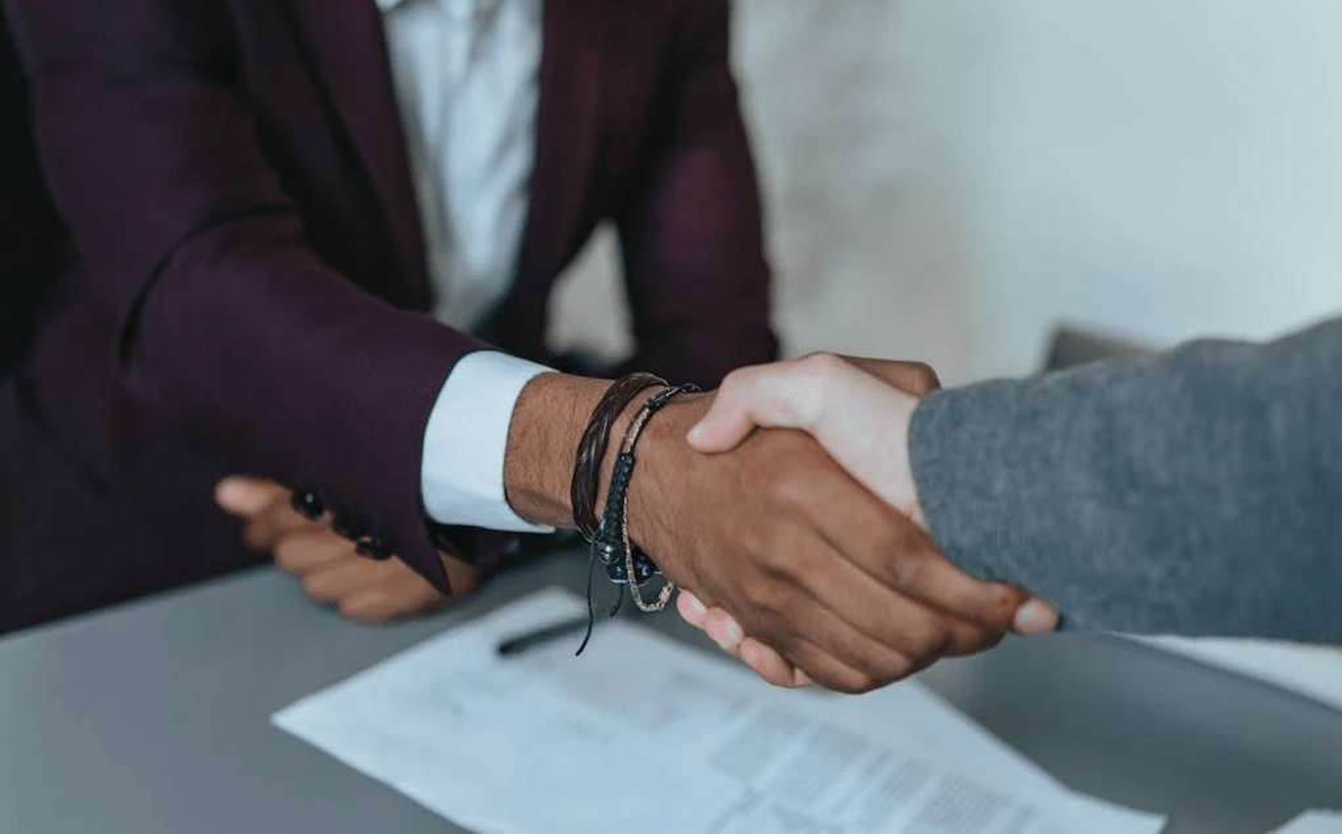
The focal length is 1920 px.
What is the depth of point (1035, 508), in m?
0.71
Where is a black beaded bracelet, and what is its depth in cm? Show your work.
Position in the image: (618, 522)
Edge pixels: (580, 653), (652, 396)
Span in pixels = sqrt((652 - 580)^2 + (653 - 396)^2) = 267 px
True span: about 11.2 cm
Depth = focal length * true span / span in pixels = 1920 * 11.2 / 267 = 80.5 cm
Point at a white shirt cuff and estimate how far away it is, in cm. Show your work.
Position in the image: (474, 442)
Edge pixels: (463, 523), (487, 350)
Span in pixels = sqrt((487 - 463)^2 + (523 - 350)^2) = 175 px
True span: about 7.7 cm
Depth = focal length * true span / span in pixels = 1920 * 7.7 / 175 = 84.5 cm
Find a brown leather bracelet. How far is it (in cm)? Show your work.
Position in the image: (598, 447)
Edge pixels: (573, 522), (629, 374)
Span in pixels = sqrt((629 - 573)^2 + (522 - 374)^2) = 158 px
True span: about 6.6 cm
Depth = focal length * true span / span in pixels = 1920 * 6.6 / 158 = 80.2 cm
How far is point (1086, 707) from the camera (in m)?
0.88
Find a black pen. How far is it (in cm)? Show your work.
Position in the image: (542, 636)
Edge pixels: (499, 651), (587, 619)
Span in pixels = sqrt((587 - 499)^2 + (651 - 619)^2) = 94 px
True span: about 4.4 cm
Depth = focal length * true span / span in pixels = 1920 * 4.4 / 94 = 89.9 cm
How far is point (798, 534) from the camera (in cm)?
75.2
